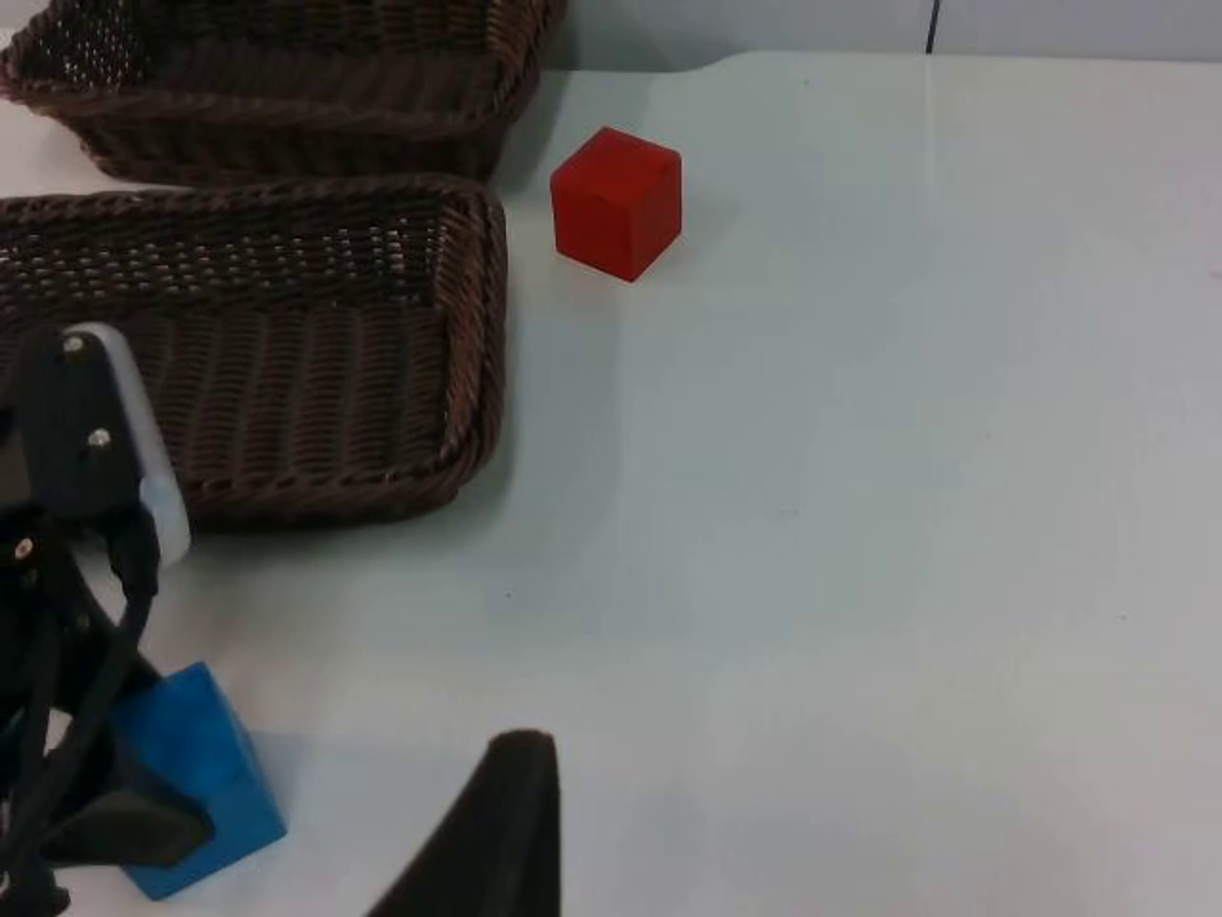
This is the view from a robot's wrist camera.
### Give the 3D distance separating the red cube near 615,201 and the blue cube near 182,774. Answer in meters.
0.326 meters.

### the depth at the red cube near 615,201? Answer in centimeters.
55.9 centimeters.

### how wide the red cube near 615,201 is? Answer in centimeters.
7.4 centimeters.

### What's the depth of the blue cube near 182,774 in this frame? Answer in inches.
14.8 inches.

